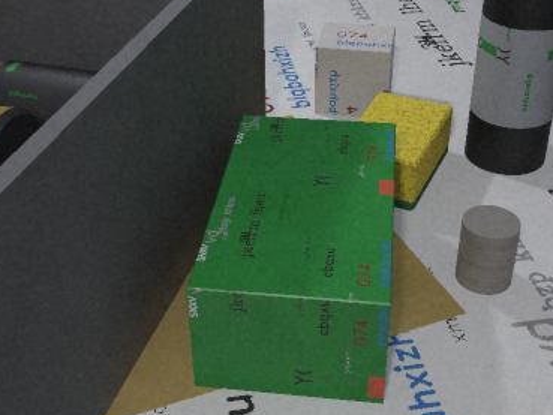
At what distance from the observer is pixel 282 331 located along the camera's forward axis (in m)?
0.441

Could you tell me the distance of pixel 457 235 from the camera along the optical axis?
58.1 centimetres

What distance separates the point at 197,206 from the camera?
0.545 metres

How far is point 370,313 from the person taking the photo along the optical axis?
1.398 ft

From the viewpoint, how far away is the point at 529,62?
58.6 cm

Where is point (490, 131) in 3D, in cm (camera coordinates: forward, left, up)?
(62.6, -15.5, 5.5)

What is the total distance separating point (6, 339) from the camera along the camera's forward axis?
34.7cm

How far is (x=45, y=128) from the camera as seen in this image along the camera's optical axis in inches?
14.33

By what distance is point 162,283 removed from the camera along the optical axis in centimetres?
50.8

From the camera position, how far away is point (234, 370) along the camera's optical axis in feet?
1.514

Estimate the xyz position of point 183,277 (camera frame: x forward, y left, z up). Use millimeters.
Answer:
(542, 58, -44)
